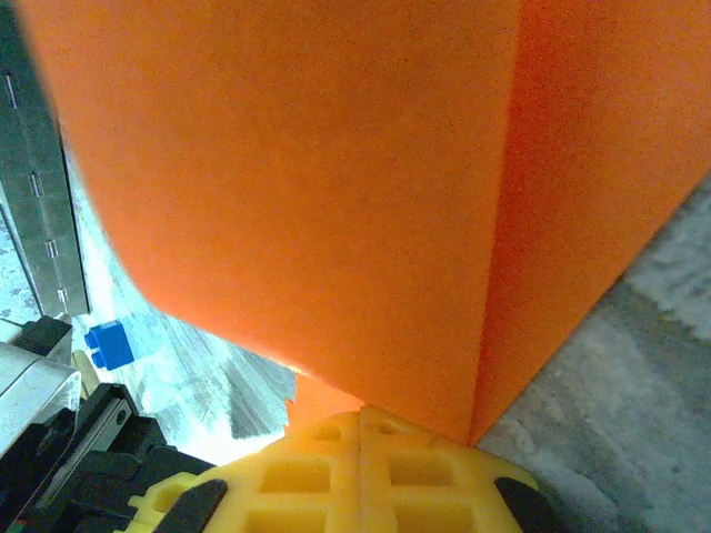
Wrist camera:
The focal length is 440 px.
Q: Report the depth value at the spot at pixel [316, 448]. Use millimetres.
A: 73 mm
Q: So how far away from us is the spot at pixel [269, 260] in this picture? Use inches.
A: 4.0 in
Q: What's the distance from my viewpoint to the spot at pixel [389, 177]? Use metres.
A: 0.067 m
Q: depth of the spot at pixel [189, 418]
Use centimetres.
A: 24.0 cm
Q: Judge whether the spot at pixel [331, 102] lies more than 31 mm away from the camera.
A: Yes
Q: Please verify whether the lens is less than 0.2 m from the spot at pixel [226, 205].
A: Yes
